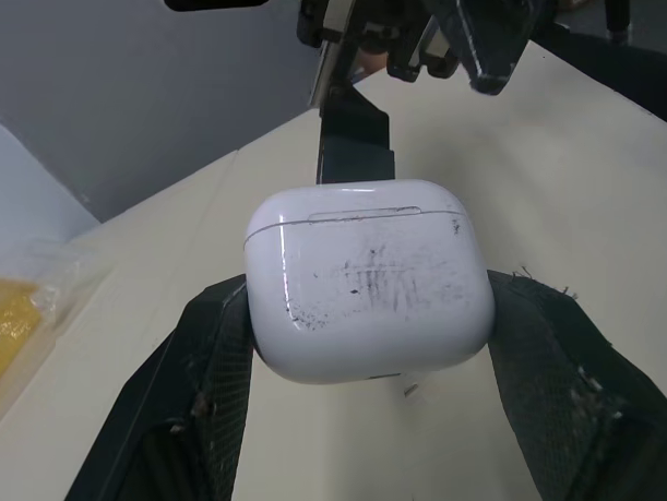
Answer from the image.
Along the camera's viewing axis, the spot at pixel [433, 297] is 3 inches out.
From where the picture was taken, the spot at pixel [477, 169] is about 11 inches away.
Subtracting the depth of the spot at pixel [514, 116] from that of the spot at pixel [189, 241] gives 7 inches.
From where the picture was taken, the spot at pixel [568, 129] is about 10 inches away.
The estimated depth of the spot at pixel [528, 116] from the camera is 12 inches.
